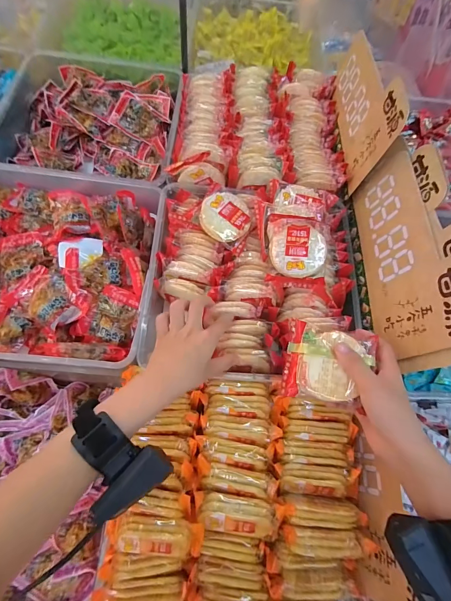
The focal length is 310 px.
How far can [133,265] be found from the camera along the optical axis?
1.468ft

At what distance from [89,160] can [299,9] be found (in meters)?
0.753

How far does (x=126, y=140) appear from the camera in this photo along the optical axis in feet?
1.912

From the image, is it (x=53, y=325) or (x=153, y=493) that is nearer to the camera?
(x=153, y=493)

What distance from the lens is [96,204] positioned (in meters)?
0.500

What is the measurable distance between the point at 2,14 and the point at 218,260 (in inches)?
35.19

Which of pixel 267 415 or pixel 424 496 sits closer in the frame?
pixel 424 496

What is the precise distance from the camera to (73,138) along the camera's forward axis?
23.35 inches

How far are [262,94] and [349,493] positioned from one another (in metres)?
0.663

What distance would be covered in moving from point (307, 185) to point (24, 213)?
449mm

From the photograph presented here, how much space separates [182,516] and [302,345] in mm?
233

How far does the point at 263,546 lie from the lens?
0.368 meters

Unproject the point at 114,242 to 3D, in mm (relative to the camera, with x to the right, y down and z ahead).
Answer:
(-178, -94, 504)

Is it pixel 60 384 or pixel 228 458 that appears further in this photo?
pixel 60 384

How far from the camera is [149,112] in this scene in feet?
1.922

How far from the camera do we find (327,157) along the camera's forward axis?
534 millimetres

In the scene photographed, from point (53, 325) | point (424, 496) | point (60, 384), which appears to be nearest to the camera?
point (424, 496)

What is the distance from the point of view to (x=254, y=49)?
2.201 feet

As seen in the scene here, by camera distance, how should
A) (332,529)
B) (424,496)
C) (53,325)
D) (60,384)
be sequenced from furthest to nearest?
1. (60,384)
2. (53,325)
3. (332,529)
4. (424,496)

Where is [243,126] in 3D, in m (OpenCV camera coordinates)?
(0.034, -0.322, 0.578)

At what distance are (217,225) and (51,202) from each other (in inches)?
10.87

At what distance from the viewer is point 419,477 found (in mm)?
279

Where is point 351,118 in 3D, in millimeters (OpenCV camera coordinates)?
(213, -307, 527)
